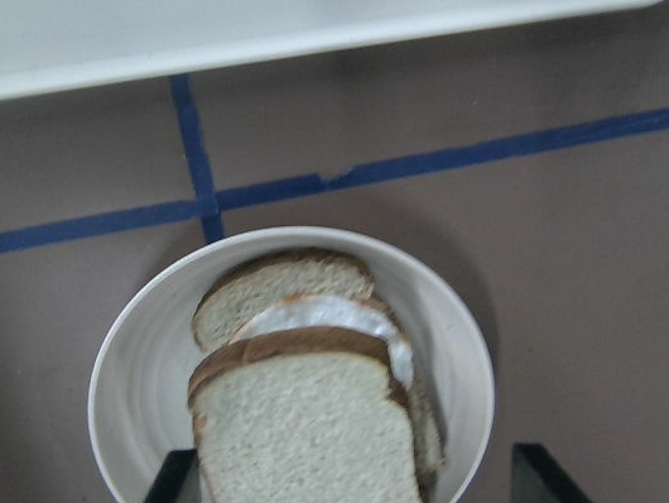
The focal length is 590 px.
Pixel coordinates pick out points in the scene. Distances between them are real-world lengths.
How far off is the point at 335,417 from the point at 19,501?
197mm

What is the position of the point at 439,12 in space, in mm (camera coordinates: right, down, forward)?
(45, -103, 255)

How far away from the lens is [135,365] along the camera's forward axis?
0.941 ft

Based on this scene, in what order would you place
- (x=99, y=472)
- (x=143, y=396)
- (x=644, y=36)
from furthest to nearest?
(x=99, y=472)
(x=143, y=396)
(x=644, y=36)

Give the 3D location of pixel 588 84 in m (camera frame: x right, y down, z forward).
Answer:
(0.116, -0.077, 0.275)

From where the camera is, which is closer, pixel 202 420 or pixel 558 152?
pixel 202 420

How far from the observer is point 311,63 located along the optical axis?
0.260 metres

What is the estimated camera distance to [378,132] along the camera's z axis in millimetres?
273

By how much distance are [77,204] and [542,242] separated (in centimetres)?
22.6

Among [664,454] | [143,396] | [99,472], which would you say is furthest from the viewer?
[664,454]

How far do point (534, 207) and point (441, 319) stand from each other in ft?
0.233

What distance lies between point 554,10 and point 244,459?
0.243 m

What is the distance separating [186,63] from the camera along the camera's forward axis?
9.80 inches

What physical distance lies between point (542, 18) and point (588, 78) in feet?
0.125

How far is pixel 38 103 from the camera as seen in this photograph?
10.03 inches

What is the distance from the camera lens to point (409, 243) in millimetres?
292

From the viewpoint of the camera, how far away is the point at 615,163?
0.944 ft

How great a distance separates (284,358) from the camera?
9.53 inches

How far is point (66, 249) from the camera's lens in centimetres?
27.6

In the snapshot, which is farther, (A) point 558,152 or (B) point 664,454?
(B) point 664,454

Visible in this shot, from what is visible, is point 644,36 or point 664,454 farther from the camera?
point 664,454

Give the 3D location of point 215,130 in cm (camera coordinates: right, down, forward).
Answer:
(-5.4, -5.5, 26.5)

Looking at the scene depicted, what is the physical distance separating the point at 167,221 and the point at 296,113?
8.0cm
